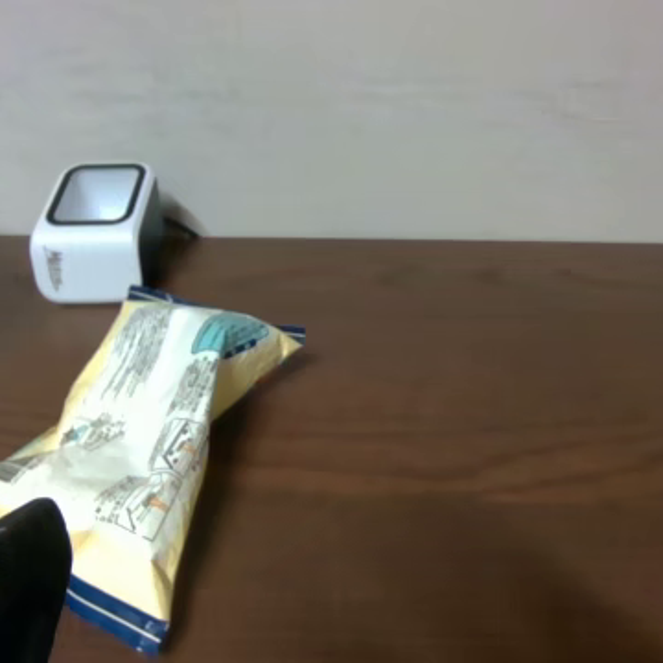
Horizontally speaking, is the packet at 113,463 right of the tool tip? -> No
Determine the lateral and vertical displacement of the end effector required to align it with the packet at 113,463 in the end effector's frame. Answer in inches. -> Move 4.6in left and 4.1in down.
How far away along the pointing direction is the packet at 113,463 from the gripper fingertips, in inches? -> The packet at 113,463: 6.2in.
